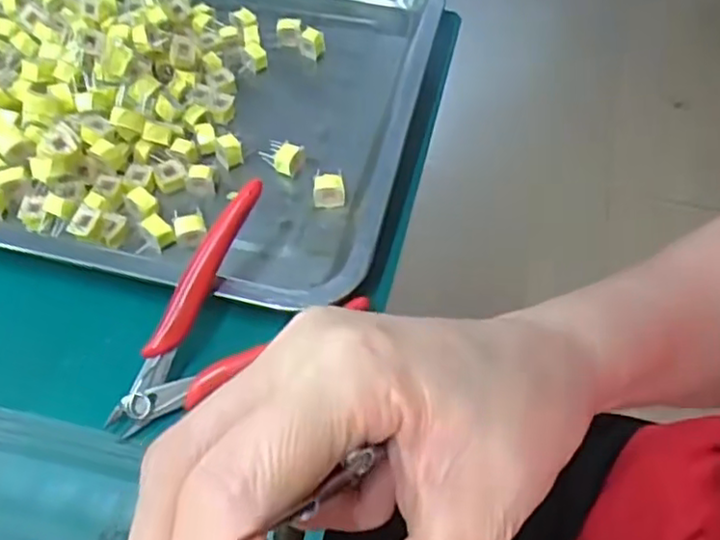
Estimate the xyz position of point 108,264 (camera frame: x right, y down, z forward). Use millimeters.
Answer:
(-122, -3, 327)

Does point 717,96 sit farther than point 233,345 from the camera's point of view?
Yes

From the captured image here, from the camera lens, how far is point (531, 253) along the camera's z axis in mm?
2254

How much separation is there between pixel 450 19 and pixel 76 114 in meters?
0.261

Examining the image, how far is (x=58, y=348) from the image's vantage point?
0.328 meters

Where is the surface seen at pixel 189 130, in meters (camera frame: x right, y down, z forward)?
(-0.101, -0.082, 0.399)

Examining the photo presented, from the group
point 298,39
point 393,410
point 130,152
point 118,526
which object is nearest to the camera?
point 393,410

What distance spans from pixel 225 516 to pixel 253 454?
0.012 metres

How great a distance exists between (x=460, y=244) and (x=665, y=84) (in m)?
0.849

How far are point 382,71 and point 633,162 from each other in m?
1.605

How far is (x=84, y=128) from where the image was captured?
370mm

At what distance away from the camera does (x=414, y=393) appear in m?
0.148

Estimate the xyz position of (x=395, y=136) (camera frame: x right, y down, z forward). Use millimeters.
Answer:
(21, -80, 402)

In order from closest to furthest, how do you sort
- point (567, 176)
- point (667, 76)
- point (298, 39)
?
point (298, 39) → point (667, 76) → point (567, 176)

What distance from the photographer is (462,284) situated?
2.315 metres

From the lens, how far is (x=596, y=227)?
2095mm

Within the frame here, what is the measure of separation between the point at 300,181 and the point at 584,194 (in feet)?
5.819

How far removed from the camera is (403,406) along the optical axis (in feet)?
0.479

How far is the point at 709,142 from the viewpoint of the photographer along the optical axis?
5.780 ft

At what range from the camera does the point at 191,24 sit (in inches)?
17.21

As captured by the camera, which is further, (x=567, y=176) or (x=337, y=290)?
(x=567, y=176)

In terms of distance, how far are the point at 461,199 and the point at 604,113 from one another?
53.6 centimetres

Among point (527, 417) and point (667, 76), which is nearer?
point (527, 417)
